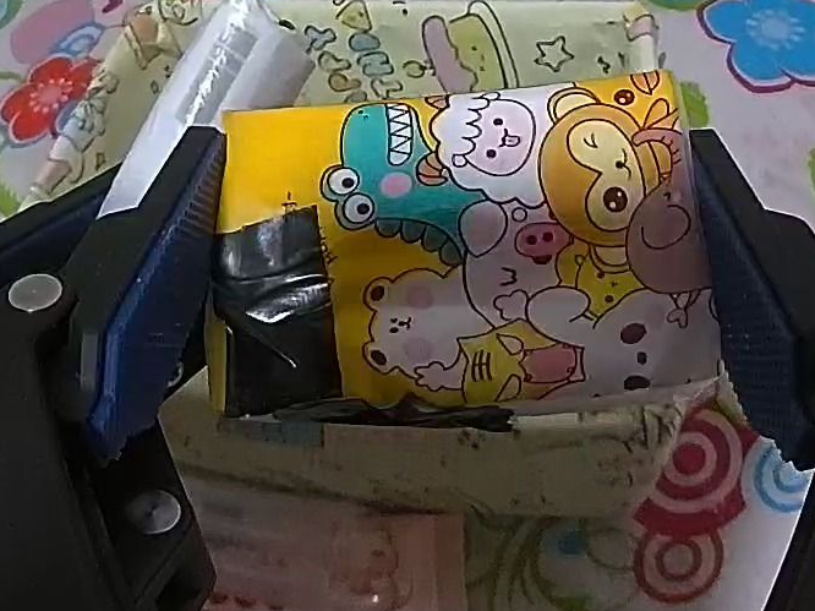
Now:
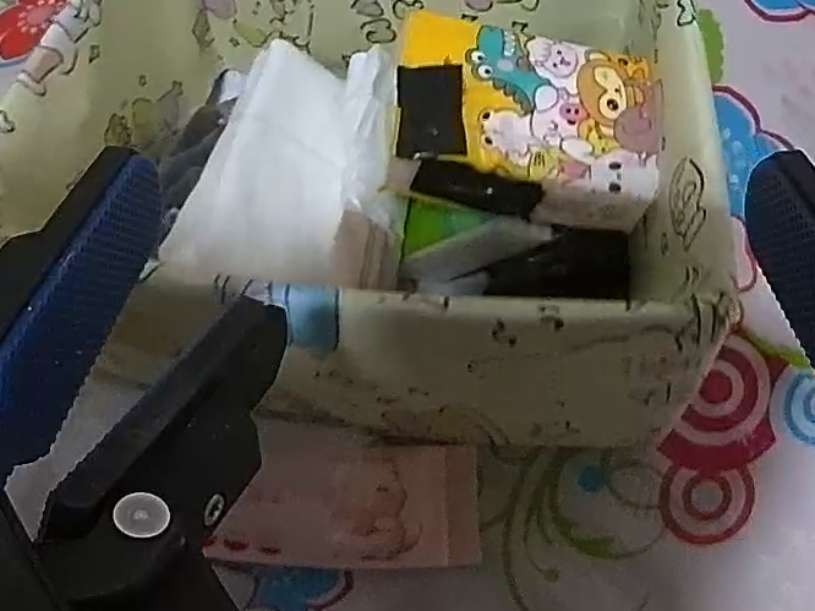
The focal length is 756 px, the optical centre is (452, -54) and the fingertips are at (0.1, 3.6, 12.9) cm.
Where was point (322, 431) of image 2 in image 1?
[321, 503]
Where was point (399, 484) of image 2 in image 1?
[392, 548]
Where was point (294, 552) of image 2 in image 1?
[297, 609]
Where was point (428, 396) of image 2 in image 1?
[412, 480]
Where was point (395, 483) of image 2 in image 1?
[389, 547]
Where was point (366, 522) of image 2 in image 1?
[362, 582]
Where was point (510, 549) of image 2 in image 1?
[495, 606]
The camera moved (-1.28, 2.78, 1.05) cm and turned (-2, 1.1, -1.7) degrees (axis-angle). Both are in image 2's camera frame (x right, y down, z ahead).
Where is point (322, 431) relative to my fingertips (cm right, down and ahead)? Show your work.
Match in image 1: (321, 503)
Lens distortion: too large to triangulate
Depth by eye: about 18.9 cm
Right of the camera: about -3.9 cm
Down from the camera: about 14.4 cm
Offset = (right, down, depth) - fingertips = (-3.9, 14.4, 18.9) - (0.1, 3.6, 12.9) = (-4.0, 10.8, 6.0) cm
Between the fingers? no
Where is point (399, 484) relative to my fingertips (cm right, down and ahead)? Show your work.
Match in image 1: (392, 548)
Lens distortion: too large to triangulate
Depth by eye: about 17.7 cm
Right of the camera: about -1.5 cm
Down from the camera: about 15.5 cm
Offset = (right, down, depth) - fingertips = (-1.5, 15.5, 17.7) - (0.1, 3.6, 12.9) = (-1.6, 11.9, 4.8) cm
Between the fingers? no
